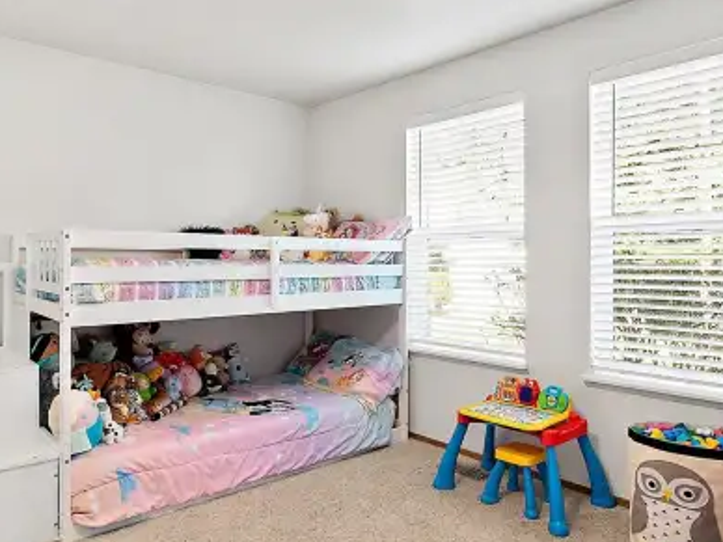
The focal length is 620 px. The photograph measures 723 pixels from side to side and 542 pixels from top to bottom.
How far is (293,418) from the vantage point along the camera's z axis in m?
3.28

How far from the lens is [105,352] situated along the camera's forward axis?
11.1 feet

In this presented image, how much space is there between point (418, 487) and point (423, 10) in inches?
91.8

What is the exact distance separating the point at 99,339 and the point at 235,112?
5.91 ft

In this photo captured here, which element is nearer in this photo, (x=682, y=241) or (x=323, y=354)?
(x=682, y=241)

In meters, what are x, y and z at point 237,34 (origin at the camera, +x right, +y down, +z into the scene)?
(-0.65, -1.25, 3.26)

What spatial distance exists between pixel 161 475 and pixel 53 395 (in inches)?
24.6

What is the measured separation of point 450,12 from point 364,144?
142cm

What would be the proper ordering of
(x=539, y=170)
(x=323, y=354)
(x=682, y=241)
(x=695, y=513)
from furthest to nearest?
(x=323, y=354), (x=539, y=170), (x=682, y=241), (x=695, y=513)

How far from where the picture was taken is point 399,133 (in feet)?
13.2

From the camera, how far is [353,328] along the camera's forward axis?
172 inches

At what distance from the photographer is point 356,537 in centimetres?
258

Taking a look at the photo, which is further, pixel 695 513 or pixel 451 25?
pixel 451 25

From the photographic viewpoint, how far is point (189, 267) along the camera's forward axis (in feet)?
9.55

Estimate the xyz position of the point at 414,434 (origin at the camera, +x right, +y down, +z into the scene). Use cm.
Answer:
(34, 104, 395)

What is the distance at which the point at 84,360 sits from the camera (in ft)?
11.2

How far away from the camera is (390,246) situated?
3.83m

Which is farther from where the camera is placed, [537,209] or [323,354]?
[323,354]

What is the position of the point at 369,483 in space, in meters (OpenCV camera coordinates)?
(0.04, 1.09, 3.18)

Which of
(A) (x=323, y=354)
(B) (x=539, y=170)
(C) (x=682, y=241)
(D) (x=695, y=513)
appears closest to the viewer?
(D) (x=695, y=513)

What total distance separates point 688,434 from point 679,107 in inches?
54.9

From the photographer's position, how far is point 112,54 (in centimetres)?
356

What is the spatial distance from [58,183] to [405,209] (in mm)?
2057
